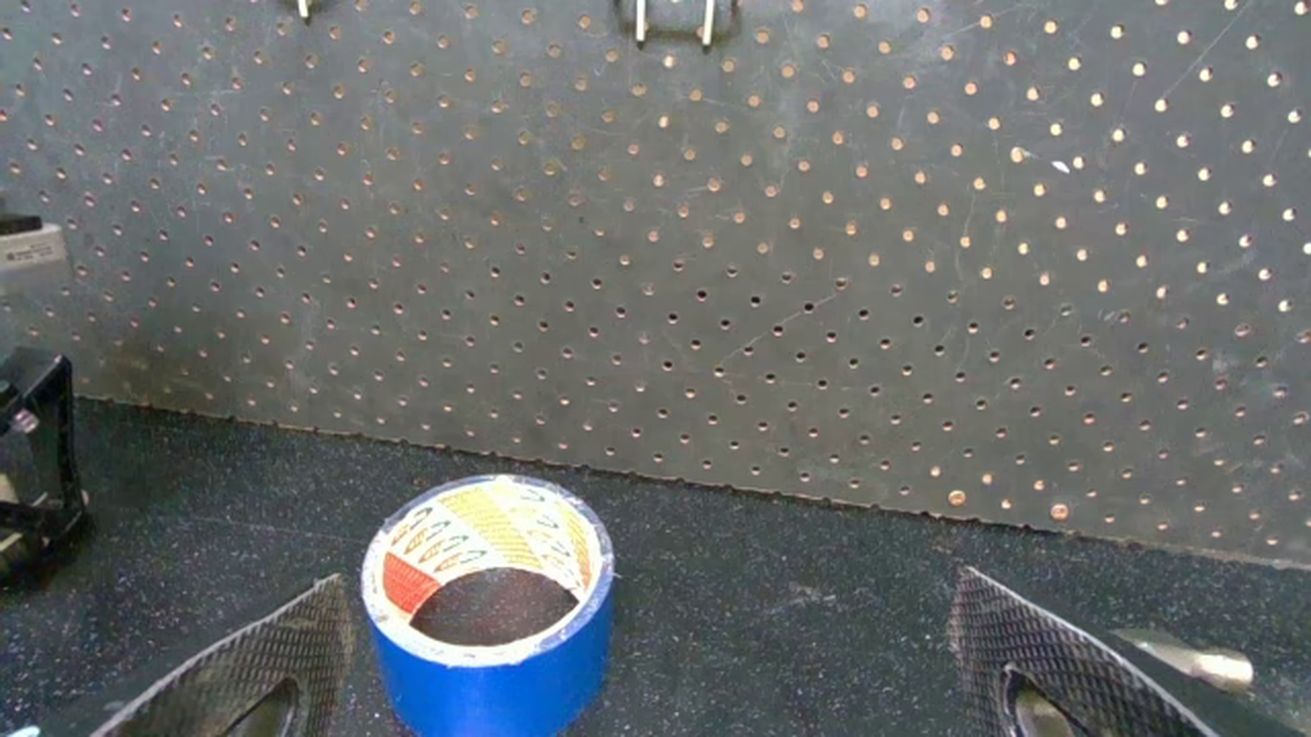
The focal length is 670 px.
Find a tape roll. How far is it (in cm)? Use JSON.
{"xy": [494, 525], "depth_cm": 29.3}
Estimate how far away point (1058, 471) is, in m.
0.330
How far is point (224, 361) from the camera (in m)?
0.376
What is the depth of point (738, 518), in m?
0.342
